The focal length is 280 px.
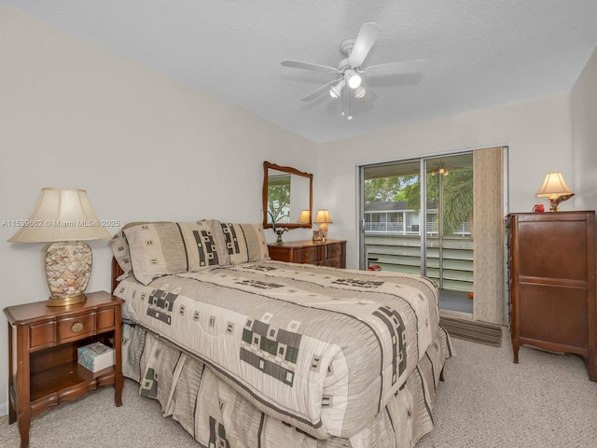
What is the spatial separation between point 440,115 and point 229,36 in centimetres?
273

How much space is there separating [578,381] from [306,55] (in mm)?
3216

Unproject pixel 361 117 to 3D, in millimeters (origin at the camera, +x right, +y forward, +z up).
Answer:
(800, 3578, 1357)

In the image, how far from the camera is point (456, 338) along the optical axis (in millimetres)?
2877

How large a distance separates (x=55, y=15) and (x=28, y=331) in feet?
6.51

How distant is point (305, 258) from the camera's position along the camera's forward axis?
345 centimetres

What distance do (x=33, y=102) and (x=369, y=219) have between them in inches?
154

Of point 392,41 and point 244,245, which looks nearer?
point 392,41

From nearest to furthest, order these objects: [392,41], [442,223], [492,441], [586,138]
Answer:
[492,441]
[392,41]
[586,138]
[442,223]

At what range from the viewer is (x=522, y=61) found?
2357 mm

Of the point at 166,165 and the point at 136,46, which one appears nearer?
the point at 136,46

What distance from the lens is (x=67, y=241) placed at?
1.68 meters

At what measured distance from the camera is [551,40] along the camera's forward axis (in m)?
2.09

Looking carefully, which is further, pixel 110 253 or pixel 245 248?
pixel 245 248

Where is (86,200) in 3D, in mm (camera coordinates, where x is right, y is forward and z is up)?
(-1324, 1758, 148)

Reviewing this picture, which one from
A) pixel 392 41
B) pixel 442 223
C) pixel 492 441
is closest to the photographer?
pixel 492 441

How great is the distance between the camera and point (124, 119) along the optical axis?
7.57 ft

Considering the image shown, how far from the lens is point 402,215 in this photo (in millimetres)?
4094

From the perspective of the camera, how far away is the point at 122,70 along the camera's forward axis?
231 cm

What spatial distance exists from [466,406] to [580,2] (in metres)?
2.59

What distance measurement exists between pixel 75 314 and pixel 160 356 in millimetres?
541

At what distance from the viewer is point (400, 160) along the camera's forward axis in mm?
4008

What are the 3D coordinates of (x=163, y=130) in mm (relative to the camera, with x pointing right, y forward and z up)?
(-1233, 2576, 857)
